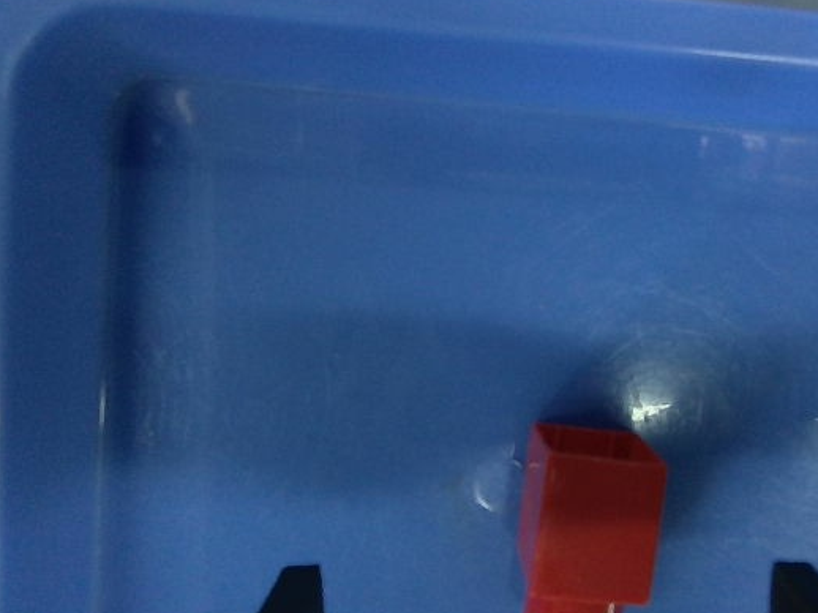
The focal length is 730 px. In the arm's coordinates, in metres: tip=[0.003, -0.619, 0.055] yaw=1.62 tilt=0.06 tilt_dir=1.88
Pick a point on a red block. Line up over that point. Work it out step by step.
Red block: pixel (592, 498)
Where the gripper would land: (535, 525)
Gap right in the picture ≈ 0.014 m
Gap up in the picture ≈ 0.007 m
Picture right, in the arm's axes = (cos(yaw), sin(yaw)) = (cos(1.62), sin(1.62)) = (-0.049, 0.999)
Picture up, in the arm's axes = (-sin(yaw), cos(yaw)) = (-0.999, -0.049)
Move = gap right · picture right + gap up · picture up = 0.014 · (-0.049, 0.999) + 0.007 · (-0.999, -0.049) = (-0.008, 0.014) m
New position = tip + move = (0.003, -0.619) + (-0.008, 0.014) = (-0.005, -0.605) m
Distance to move = √((-0.008)² + 0.014²) = 0.016 m
Lined up before moving (within 0.02 m)? 0.016 < 0.02, so yes
